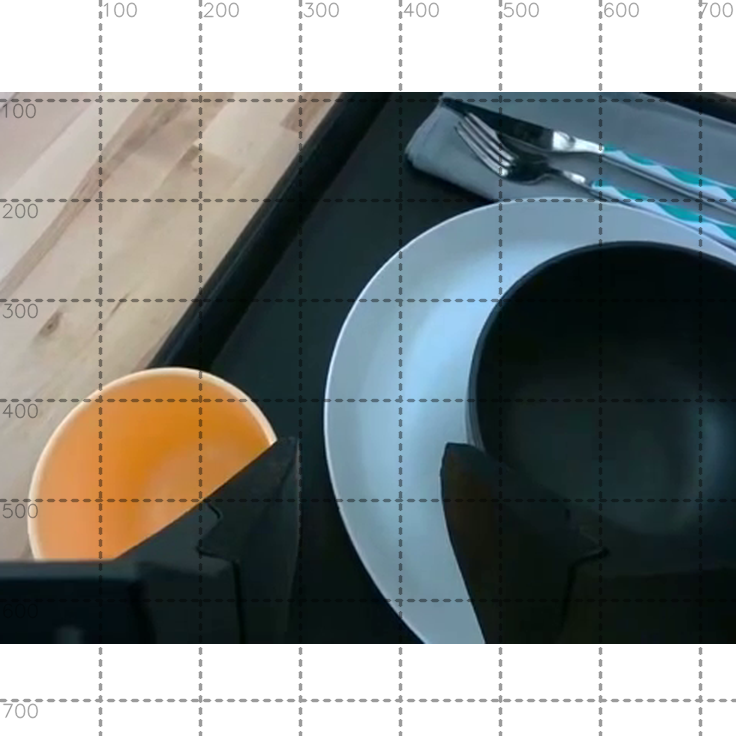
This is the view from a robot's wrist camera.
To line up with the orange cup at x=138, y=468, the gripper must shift left.
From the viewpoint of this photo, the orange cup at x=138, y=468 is 9.5 in away.
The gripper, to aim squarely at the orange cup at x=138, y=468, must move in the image down.
